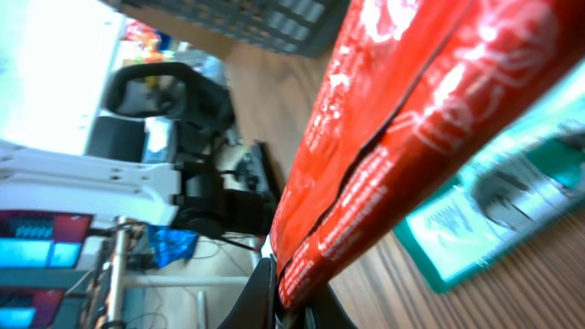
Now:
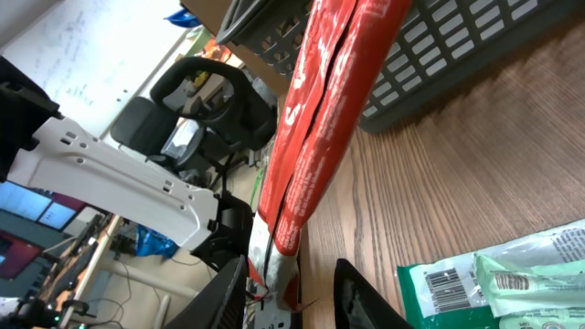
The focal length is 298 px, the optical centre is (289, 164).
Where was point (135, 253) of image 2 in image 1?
[158, 265]
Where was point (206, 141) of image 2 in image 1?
[182, 137]
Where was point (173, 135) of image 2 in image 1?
[147, 143]
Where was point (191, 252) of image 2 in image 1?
[168, 225]
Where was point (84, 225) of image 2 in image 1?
[95, 255]
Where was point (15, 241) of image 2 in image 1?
[35, 292]
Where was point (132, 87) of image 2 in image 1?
[89, 111]
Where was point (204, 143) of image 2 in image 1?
[181, 140]
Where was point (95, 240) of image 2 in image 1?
[109, 264]
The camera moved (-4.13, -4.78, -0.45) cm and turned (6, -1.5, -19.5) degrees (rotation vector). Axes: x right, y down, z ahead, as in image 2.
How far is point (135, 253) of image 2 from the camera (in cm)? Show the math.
Same point in image 1: (158, 265)
Lens distortion: small
With the camera's turn undone = (158, 265) rotated by (-6, 1.5, 19.5) degrees = (131, 249)
Parallax in x = 131 - 135 = -4 px, too small to triangulate
Depth by eye ≈ 279.7 cm
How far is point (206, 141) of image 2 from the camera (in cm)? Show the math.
Same point in image 1: (182, 137)
Lens distortion: small
With the camera's turn undone = (182, 137) rotated by (-6, 1.5, 19.5) degrees = (201, 136)
Parallax in x = 201 - 206 = -5 px, too small to triangulate
Depth by eye ≈ 252.8 cm
